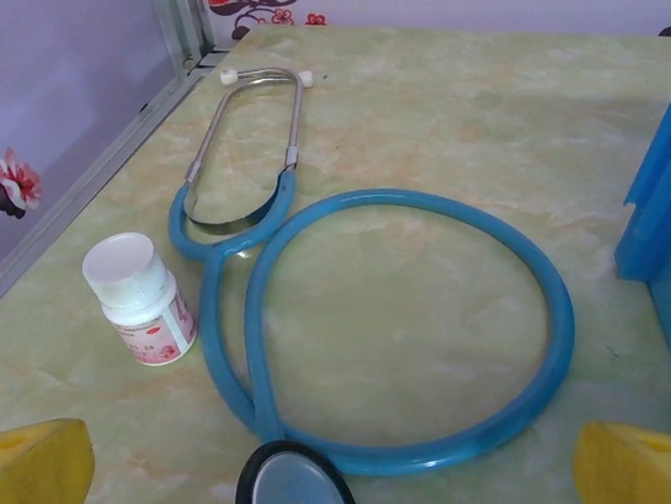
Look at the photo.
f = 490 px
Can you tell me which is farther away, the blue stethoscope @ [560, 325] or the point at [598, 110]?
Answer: I think the point at [598, 110].
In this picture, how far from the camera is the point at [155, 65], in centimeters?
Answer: Close to 43.6 cm.
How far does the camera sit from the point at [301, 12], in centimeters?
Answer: Estimated at 43.5 cm.
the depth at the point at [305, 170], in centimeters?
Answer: Roughly 28.1 cm.
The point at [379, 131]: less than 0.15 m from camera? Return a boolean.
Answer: False
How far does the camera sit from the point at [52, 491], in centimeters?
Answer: Roughly 7.9 cm from the viewpoint.
